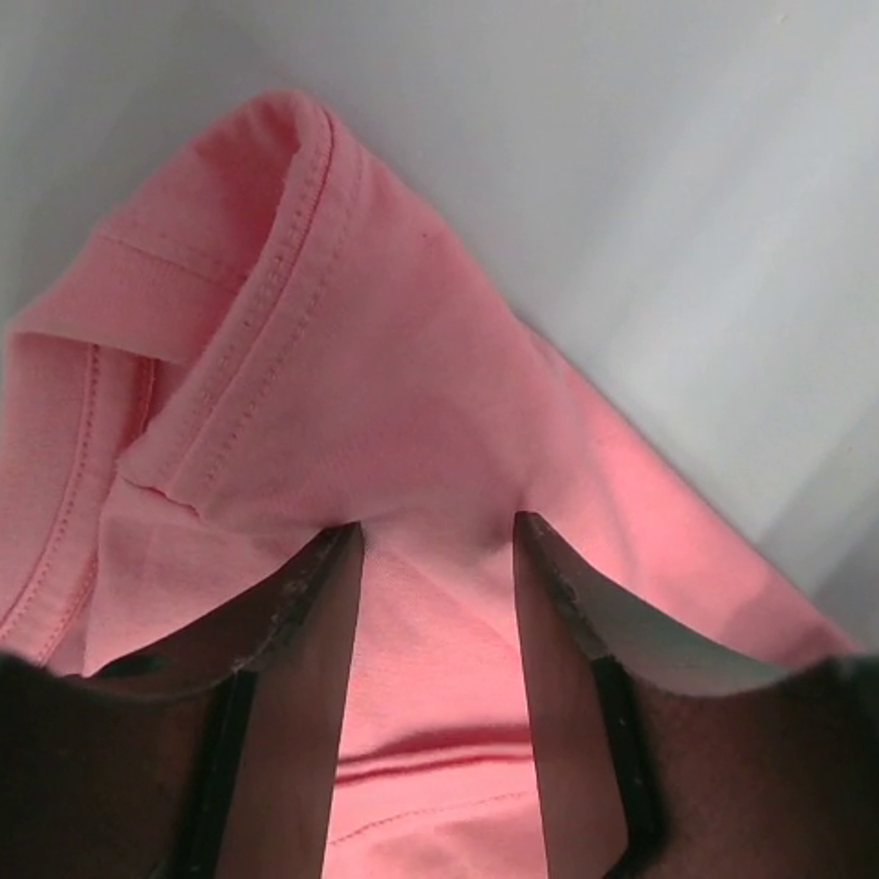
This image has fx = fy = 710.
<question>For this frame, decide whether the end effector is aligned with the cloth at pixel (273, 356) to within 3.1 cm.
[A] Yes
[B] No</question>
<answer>[B] No</answer>
